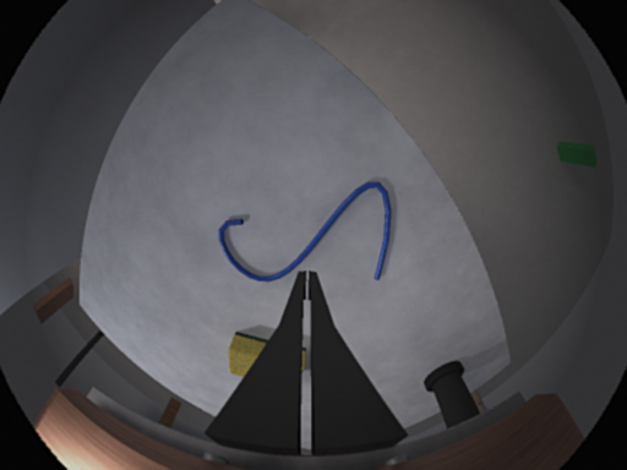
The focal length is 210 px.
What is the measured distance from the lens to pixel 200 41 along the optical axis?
14.2cm

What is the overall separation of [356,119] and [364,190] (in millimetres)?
70

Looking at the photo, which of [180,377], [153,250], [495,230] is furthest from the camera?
[495,230]

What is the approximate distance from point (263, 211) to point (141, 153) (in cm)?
18.0

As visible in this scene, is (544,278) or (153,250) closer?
(153,250)

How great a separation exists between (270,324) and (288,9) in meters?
1.44

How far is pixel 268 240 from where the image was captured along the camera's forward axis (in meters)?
0.22

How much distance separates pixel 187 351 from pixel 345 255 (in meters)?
0.33

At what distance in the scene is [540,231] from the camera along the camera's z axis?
1.07 metres

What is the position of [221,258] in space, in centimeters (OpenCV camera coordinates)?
(-10.7, 2.8, 22.8)

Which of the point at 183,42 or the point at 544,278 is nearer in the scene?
the point at 183,42

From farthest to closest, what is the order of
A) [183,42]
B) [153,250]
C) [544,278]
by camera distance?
1. [544,278]
2. [153,250]
3. [183,42]

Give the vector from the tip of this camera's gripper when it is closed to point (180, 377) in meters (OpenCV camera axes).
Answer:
(-0.296, 0.298, 0.210)

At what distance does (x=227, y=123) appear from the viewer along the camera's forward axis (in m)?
0.18

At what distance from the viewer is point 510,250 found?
44.58 inches

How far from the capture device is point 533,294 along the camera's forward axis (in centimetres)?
129.9

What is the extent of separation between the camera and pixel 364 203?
0.20 meters

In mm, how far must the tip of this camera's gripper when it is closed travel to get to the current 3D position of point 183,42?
295

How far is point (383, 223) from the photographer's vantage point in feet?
0.69

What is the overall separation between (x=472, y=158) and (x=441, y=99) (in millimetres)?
386

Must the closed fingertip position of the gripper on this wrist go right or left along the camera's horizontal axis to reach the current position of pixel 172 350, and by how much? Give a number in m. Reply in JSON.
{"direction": "left", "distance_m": 0.267}

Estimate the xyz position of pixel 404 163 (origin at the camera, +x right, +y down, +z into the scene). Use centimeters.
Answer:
(9.2, -7.2, 19.1)

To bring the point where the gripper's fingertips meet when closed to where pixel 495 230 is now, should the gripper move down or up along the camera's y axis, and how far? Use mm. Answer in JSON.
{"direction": "up", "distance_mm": 54}

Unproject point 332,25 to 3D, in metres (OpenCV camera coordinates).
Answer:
(0.101, -1.116, 0.723)

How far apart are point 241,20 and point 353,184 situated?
23.0cm

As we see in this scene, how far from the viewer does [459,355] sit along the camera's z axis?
0.966 ft

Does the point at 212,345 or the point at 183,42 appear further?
the point at 212,345
